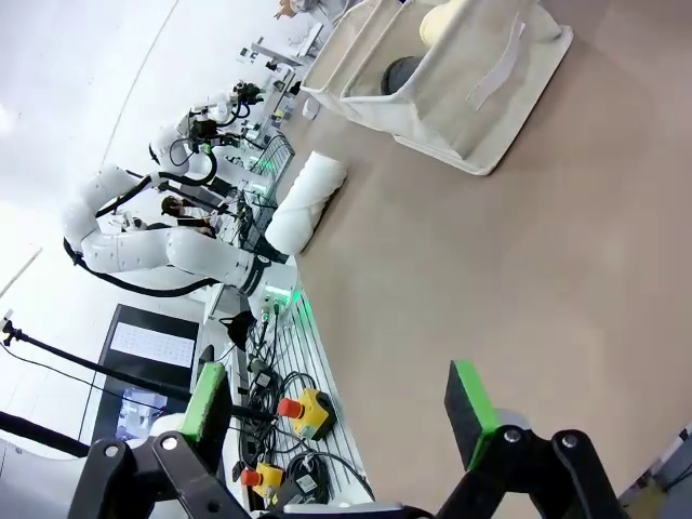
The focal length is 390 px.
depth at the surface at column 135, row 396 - 107.3 cm
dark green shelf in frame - 0
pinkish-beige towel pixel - no pinkish-beige towel visible
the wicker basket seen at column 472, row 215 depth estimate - no wicker basket in this image
